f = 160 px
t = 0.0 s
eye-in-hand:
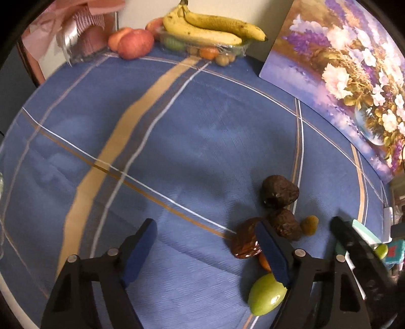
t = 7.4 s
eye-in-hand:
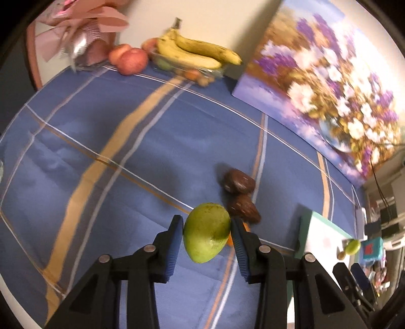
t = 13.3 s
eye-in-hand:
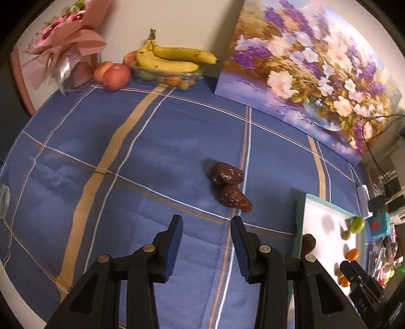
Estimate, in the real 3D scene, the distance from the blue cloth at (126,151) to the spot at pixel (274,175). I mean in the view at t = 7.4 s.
The distance is about 25.4 centimetres.

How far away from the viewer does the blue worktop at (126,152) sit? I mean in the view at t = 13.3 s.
23.5 centimetres, roughly.

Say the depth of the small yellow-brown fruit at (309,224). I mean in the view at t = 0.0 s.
Somewhere near 15.2 centimetres.

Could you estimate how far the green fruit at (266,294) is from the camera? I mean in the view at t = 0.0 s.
About 10.6 centimetres.

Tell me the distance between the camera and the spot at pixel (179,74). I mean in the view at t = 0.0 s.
21.5 centimetres, roughly.

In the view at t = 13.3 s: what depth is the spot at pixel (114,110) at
Its depth is about 27.3 centimetres.

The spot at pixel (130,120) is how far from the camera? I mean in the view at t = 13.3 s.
Depth: 26.6 centimetres.

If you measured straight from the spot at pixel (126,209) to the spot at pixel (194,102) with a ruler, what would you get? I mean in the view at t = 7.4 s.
My estimate is 23.5 centimetres.

